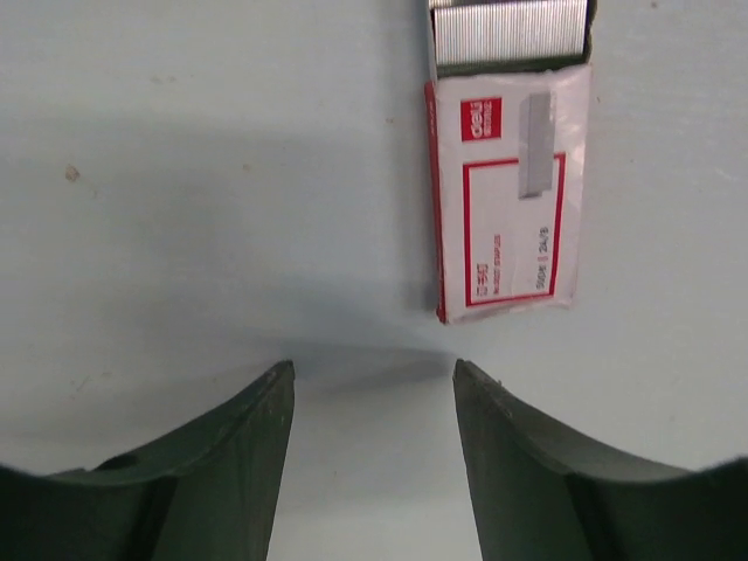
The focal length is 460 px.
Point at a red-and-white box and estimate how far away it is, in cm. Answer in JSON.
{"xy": [507, 133], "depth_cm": 11.2}
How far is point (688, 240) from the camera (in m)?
0.14
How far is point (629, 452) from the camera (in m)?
0.04
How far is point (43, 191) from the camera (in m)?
0.12
